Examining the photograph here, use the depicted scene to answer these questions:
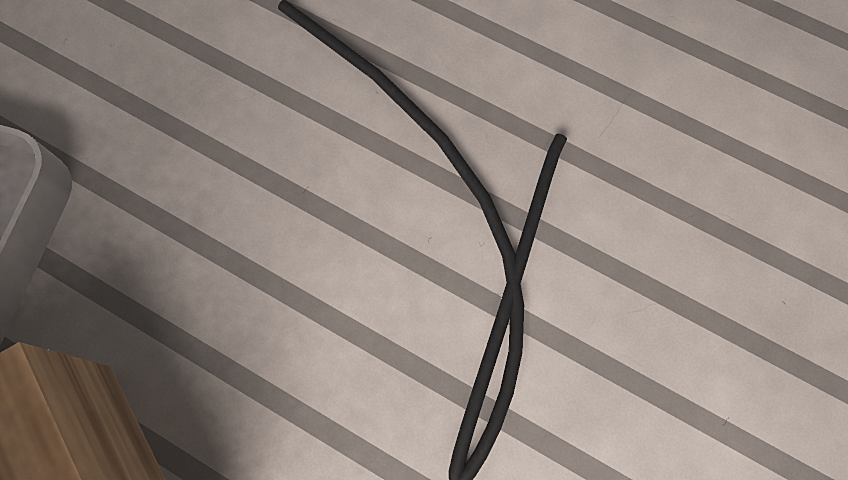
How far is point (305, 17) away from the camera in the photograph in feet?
0.983

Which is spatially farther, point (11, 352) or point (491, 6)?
point (491, 6)

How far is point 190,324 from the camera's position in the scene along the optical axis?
0.265 m

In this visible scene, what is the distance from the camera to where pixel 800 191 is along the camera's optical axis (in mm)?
281

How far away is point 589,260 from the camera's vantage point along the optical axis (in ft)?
0.893

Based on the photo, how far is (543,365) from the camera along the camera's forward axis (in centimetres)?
26.0

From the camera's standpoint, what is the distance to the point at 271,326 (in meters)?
0.264

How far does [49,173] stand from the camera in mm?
265

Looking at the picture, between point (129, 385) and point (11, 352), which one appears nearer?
point (11, 352)

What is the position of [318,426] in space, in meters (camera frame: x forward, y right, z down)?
(0.253, -0.039, 0.069)

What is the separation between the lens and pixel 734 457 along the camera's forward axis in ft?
0.820

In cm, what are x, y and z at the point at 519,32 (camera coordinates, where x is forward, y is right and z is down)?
(30.3, 4.3, -9.2)

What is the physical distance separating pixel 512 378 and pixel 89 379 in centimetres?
14.9

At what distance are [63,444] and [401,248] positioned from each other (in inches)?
5.31

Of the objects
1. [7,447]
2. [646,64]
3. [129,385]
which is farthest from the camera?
[646,64]

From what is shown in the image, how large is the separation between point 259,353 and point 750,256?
7.78 inches

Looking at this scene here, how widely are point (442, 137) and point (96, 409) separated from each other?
0.163 m

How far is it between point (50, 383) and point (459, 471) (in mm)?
137

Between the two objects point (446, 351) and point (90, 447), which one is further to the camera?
point (446, 351)

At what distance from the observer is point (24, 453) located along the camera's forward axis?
0.629 ft

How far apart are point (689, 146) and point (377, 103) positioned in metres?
0.133

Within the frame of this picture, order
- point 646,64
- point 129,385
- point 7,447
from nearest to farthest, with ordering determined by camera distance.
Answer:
point 7,447
point 129,385
point 646,64

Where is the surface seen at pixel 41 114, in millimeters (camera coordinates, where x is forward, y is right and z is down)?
(292, -164, -54)
